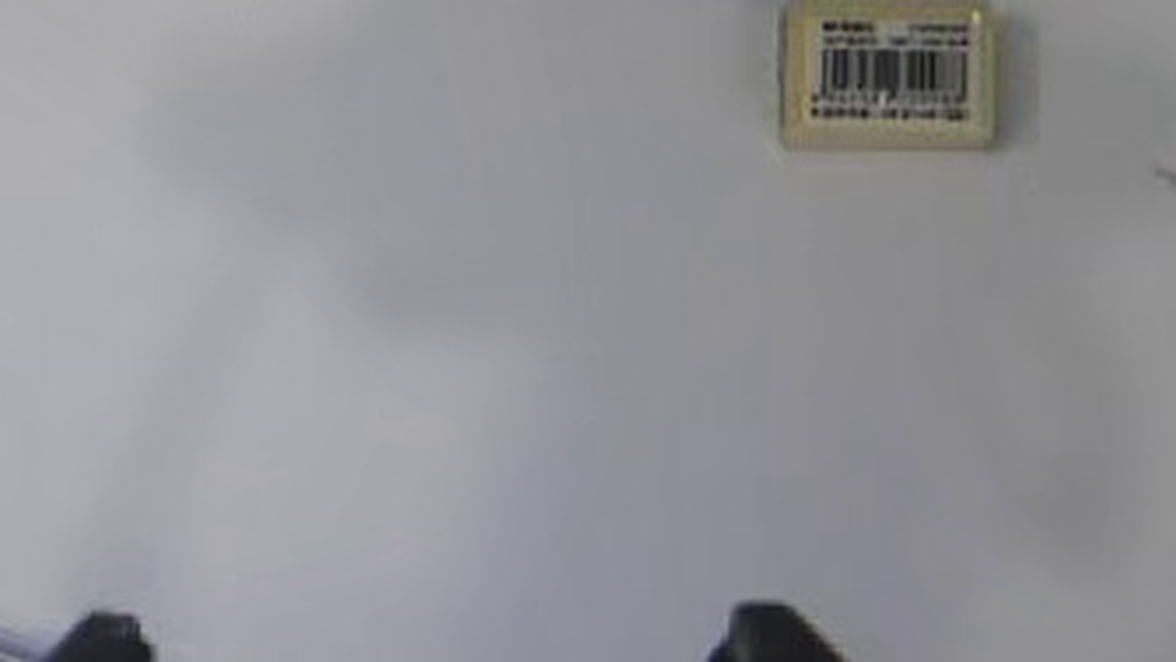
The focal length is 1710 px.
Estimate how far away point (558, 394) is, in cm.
27.8
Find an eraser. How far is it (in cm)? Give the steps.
Location: (883, 75)
Opposite edges: (782, 75), (995, 75)
Span in pixels = 995 - 782 = 213 px
True span ~ 3.3 cm
Distance from the camera = focal length * true span / span in pixels = 1710 * 3.3 / 213 = 26.5 cm
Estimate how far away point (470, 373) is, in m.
0.28
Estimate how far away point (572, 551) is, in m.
0.27
